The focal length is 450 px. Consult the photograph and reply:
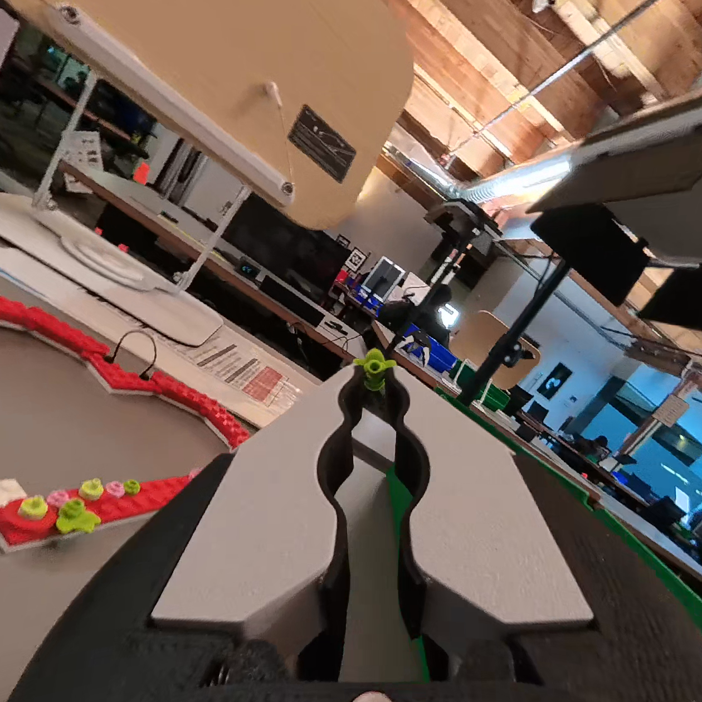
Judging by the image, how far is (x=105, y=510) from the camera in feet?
0.598

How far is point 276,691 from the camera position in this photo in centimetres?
4.8

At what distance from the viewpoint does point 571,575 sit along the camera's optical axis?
6.4cm

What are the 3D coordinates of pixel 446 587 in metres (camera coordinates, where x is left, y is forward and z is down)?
(-0.015, 0.063, 0.036)

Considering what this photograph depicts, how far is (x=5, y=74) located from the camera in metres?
3.481

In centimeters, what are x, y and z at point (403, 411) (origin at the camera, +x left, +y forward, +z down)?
(-1.3, 10.9, 1.6)

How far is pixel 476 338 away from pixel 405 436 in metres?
1.871

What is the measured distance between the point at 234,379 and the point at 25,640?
0.290 meters

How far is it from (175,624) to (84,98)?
19.28 inches

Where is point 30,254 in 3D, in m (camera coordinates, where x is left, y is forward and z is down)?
(0.255, 0.392, -0.072)

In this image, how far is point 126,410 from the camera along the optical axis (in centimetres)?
27.3

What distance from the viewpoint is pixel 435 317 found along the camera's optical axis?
363.9 centimetres

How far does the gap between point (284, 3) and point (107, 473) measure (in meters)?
0.455

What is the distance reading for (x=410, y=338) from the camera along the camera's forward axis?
6.199 feet

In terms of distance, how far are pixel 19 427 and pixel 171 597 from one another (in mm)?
190

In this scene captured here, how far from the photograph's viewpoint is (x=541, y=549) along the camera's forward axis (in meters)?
0.069

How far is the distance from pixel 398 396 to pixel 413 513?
0.043m

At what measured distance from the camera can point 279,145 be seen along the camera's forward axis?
0.479m
